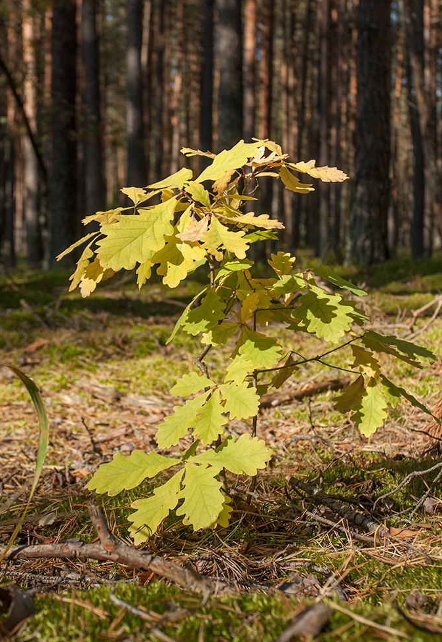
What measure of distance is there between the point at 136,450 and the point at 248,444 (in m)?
0.34

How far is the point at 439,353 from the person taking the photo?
3066 mm

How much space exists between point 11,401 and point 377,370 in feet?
8.33

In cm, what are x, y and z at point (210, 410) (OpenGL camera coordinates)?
(-3, -25, -130)

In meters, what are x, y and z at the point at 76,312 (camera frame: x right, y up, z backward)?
(-1.57, 0.09, -4.98)

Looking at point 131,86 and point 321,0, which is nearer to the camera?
point 131,86

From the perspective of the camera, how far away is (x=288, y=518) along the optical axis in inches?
62.7

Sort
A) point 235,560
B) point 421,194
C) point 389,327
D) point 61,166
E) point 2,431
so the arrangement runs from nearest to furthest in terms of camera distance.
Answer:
point 235,560, point 2,431, point 389,327, point 61,166, point 421,194

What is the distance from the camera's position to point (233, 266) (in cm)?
132

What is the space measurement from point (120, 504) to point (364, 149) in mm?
6844

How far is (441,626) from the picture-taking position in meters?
0.88

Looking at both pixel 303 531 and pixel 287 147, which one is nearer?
pixel 303 531

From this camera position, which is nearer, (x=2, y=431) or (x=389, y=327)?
(x=2, y=431)

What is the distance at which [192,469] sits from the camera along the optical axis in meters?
1.26

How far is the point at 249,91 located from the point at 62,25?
4.07 meters

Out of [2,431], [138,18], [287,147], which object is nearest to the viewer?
[2,431]

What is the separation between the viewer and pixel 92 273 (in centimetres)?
147

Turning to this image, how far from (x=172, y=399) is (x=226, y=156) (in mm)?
1960

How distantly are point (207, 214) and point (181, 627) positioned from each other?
986 millimetres

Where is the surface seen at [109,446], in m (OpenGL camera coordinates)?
(-0.59, -0.67, -2.43)

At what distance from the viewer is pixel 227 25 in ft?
23.0

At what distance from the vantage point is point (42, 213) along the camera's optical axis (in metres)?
8.41

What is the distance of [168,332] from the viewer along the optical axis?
4.20 m
